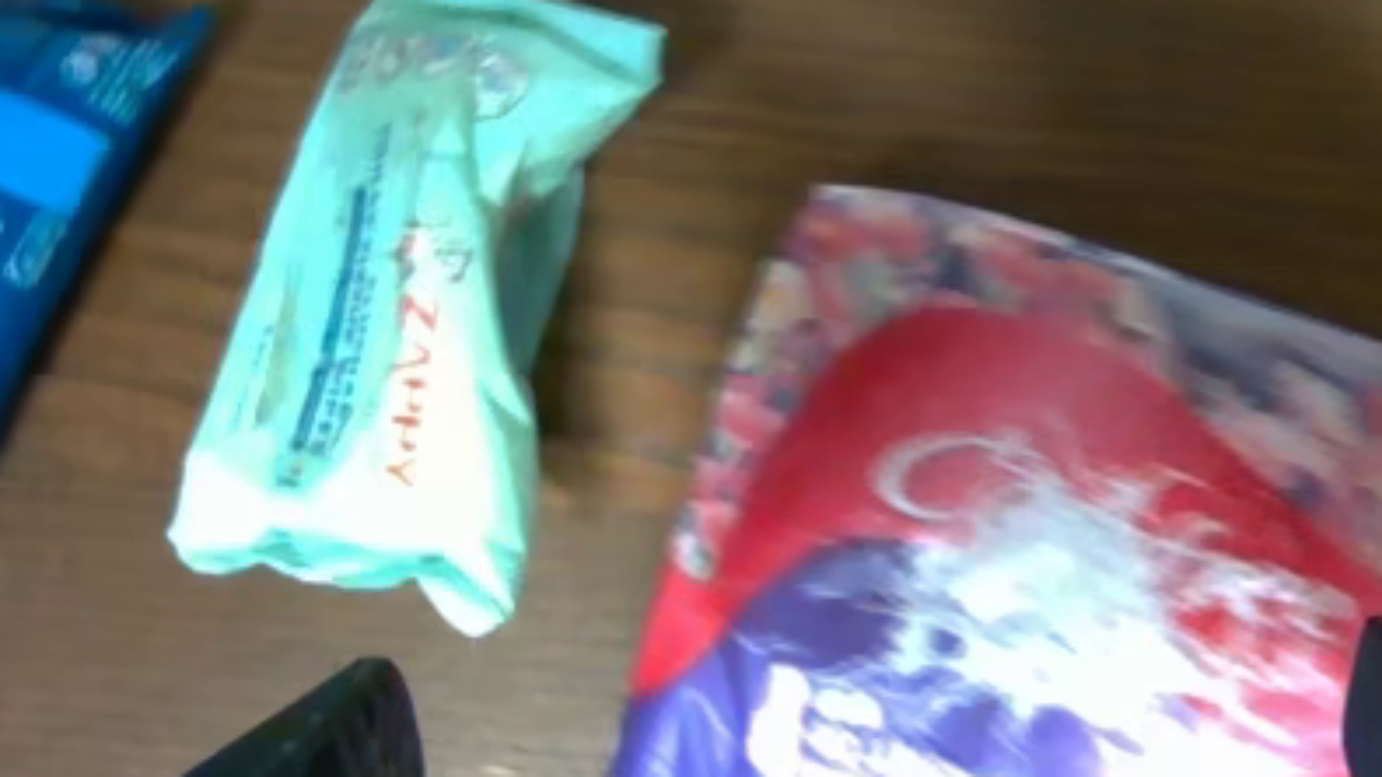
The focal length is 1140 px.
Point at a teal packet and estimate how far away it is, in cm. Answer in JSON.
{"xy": [362, 453], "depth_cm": 19.1}
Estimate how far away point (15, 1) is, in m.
0.232
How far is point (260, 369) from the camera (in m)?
0.210
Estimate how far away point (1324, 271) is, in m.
0.251
